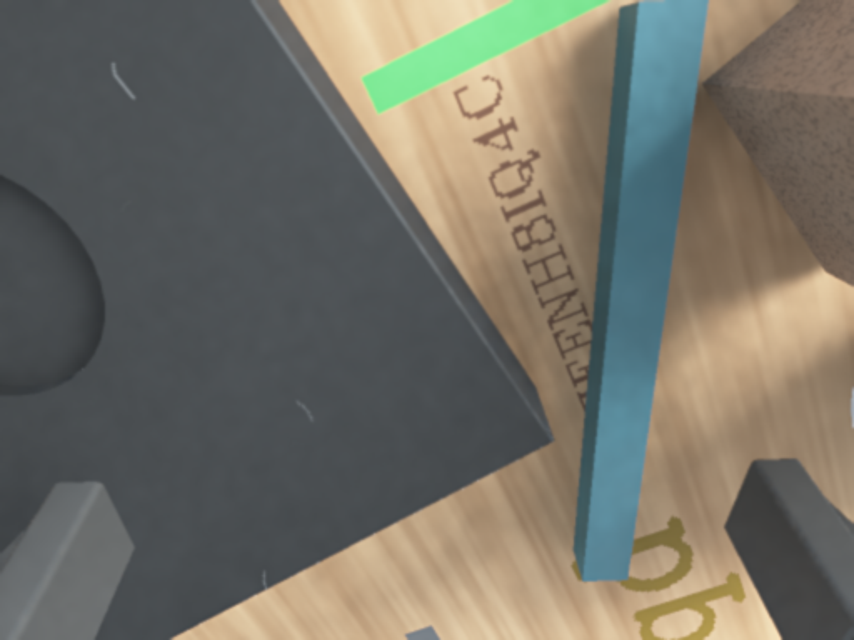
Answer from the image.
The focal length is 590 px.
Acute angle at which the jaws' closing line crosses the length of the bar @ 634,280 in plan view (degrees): 89
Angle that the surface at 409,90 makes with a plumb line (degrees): 90
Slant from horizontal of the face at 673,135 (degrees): 0
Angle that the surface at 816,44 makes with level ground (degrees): 90
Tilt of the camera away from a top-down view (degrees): 24
